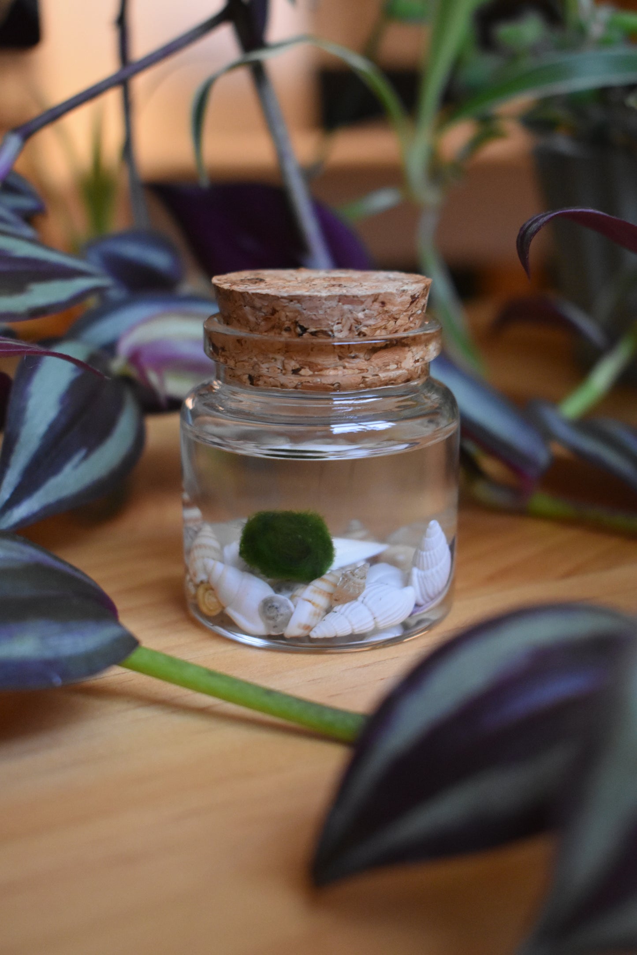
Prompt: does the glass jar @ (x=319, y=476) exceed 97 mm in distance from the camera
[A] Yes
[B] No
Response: [A]

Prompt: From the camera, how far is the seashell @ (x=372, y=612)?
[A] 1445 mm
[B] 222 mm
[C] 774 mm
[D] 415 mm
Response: [B]

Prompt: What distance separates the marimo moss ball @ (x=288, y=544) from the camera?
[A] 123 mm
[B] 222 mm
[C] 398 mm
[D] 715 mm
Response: [B]

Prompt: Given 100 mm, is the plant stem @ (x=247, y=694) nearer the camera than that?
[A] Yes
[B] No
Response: [B]

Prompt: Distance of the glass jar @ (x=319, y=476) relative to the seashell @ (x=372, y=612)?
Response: 25 mm

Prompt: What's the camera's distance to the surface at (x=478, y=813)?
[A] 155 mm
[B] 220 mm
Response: [A]

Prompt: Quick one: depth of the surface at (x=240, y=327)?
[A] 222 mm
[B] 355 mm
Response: [A]

